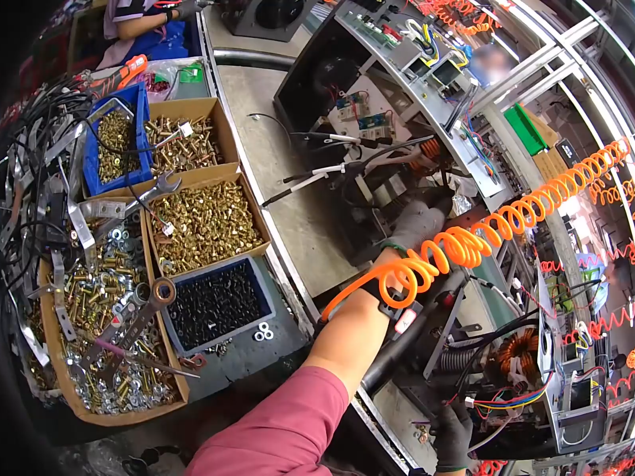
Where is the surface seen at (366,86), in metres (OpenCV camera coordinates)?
(0.094, -0.321, 0.439)

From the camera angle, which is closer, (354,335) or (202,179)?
(354,335)

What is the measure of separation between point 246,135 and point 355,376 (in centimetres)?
50.7

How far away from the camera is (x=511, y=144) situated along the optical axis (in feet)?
1.773

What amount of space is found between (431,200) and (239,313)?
12.50 inches

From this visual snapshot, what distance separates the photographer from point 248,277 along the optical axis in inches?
12.80

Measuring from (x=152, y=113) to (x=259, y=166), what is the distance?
0.843 feet

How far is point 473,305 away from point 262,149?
0.819m

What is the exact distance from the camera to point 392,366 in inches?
17.38

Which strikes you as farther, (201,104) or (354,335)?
(201,104)

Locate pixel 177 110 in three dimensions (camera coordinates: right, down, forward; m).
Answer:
(-0.270, -0.232, 0.354)

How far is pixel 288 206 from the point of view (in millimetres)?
480

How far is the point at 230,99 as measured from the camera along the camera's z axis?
522mm

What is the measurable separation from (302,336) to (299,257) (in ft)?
0.484

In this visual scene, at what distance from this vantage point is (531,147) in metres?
0.504

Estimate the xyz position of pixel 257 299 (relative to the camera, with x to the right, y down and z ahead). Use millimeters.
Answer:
(-84, 83, 321)

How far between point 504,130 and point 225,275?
2.743ft

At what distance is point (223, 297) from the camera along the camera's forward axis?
12.05 inches

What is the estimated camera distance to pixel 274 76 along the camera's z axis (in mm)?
636

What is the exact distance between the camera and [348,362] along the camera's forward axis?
26.4cm
